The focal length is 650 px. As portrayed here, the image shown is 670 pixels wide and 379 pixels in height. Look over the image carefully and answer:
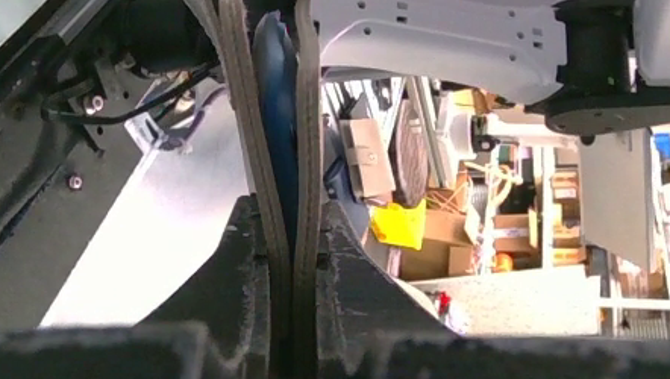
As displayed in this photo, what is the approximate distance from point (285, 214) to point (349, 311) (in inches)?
0.96

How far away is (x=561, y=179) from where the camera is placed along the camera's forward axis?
13.892ft

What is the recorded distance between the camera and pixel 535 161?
4442 mm

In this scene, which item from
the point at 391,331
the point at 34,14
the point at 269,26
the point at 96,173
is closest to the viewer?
the point at 391,331

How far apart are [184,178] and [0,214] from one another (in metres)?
0.194

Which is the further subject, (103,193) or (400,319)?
(103,193)

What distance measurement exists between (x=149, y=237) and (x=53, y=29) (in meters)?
0.176

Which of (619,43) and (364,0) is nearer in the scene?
(364,0)

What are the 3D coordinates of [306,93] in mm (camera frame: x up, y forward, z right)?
(15, 101, -5)

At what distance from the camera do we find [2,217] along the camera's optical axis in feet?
1.241

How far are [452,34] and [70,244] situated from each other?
29.4cm

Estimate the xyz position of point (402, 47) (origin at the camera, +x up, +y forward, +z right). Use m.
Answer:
(0.097, 0.441, 0.046)

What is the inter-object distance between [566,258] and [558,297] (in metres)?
0.296

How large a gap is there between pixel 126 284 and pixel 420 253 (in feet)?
11.909

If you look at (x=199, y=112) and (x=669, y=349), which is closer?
(x=669, y=349)

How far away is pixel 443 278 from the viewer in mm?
4047

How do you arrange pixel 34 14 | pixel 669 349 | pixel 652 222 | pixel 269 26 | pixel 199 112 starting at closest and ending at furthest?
pixel 669 349 → pixel 269 26 → pixel 34 14 → pixel 199 112 → pixel 652 222

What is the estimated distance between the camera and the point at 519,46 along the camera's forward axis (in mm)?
457

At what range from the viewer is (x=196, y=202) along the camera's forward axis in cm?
57.6

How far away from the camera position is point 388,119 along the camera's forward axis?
3.850 feet

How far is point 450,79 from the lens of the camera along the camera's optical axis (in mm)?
473

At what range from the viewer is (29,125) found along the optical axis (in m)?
0.398

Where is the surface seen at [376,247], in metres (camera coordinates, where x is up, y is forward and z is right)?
(-0.330, 3.839, 0.235)
